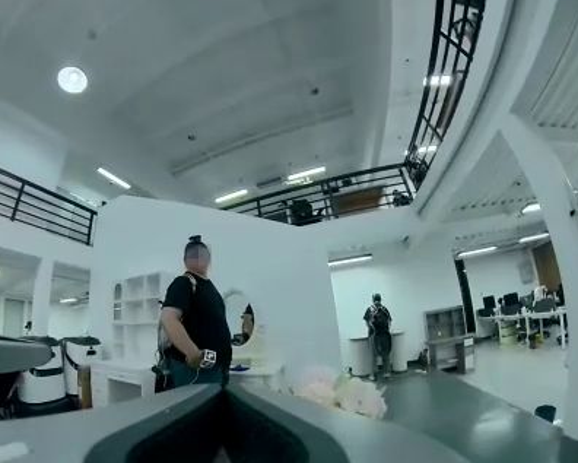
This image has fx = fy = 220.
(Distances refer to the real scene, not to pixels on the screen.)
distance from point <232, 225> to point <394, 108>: 18.1 ft
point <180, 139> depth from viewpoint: 17.8 ft
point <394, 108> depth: 18.2 ft
